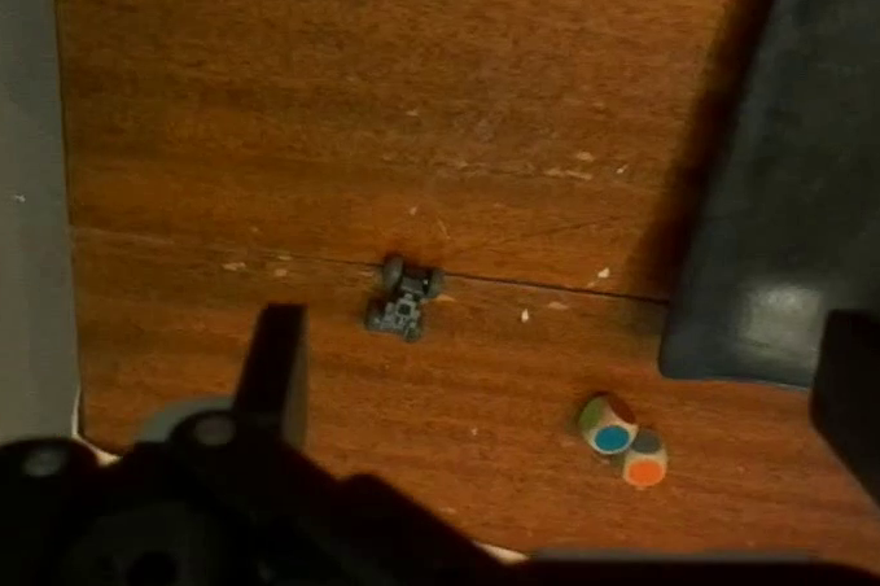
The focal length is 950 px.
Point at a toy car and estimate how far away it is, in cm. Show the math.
Position in the image: (405, 305)
Edge pixels: (391, 334), (415, 265)
Apparent size = √((415 − 391)² + (334 − 265)²) = 73 px
Actual size ≈ 3.3 cm
Depth = focal length × actual size ÷ apparent size = 950 × 3.3 ÷ 73 = 42.9 cm
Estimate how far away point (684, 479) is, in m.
0.47
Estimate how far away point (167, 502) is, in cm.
11.1
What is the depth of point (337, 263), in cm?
41.7
